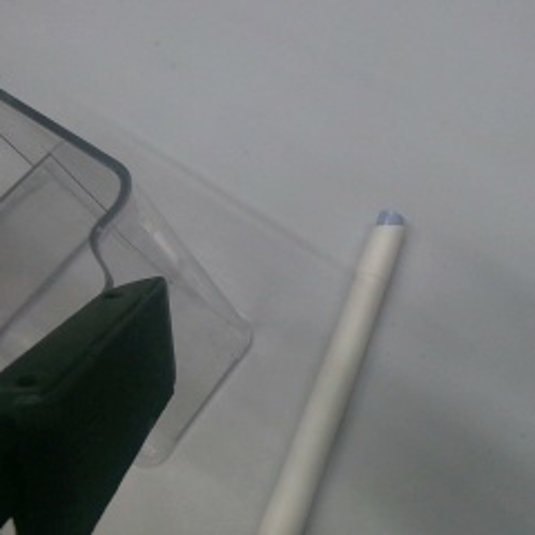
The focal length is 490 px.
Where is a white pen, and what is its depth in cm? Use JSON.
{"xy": [339, 377], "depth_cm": 17.2}
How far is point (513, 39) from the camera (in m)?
0.232
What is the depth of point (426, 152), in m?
0.211
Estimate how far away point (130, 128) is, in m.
0.228
